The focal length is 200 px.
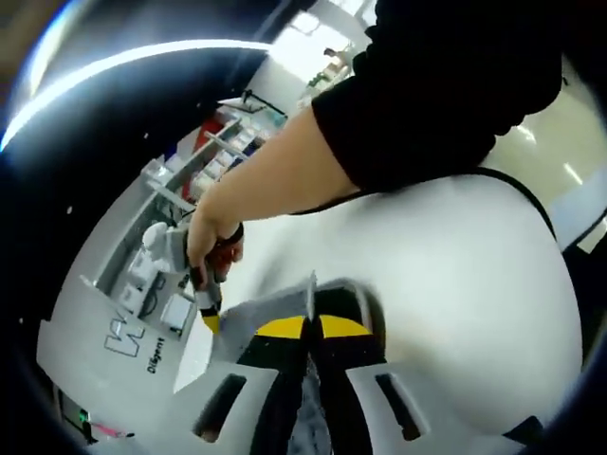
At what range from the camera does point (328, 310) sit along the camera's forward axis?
0.506 ft

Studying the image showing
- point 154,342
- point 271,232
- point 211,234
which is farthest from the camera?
point 154,342

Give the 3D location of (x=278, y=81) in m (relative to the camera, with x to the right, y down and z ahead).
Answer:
(-0.748, -3.827, 4.280)

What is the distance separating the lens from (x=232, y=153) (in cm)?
318.1

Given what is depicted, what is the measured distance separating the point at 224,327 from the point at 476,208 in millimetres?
359

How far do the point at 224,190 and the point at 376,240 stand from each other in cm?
17.1

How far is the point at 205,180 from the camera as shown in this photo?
8.577ft

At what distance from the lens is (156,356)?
1512 millimetres

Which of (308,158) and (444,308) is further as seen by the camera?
(308,158)

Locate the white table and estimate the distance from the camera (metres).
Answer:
[474,275], 0.079 metres

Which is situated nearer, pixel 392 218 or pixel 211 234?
pixel 392 218

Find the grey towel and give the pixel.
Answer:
[309, 296]

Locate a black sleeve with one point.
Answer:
(446, 85)

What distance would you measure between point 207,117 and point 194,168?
193.6cm

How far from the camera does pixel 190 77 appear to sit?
2.230 m

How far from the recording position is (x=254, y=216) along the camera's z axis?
227 mm

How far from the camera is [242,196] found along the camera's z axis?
206mm

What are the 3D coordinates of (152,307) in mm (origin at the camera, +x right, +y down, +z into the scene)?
(-1925, 1006, 1808)

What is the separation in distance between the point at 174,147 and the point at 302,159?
4274 millimetres

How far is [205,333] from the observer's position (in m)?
0.504
